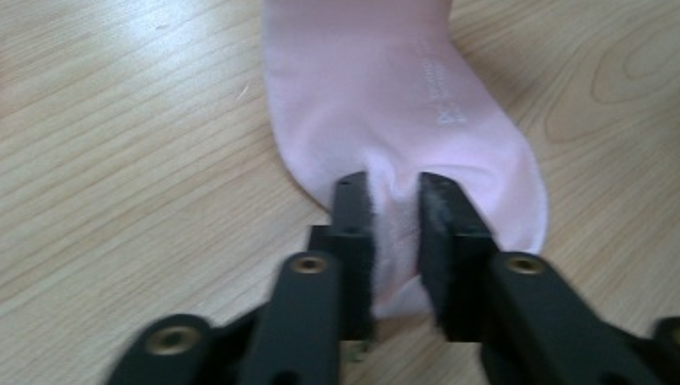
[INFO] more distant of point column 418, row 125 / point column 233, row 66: Point column 233, row 66.
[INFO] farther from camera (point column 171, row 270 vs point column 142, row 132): Point column 142, row 132.
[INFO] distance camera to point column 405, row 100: 11 cm.
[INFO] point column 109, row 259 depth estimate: 11 cm.
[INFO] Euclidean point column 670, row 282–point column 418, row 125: 9 cm.
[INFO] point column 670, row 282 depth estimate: 11 cm.
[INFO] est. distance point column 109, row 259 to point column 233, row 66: 8 cm.
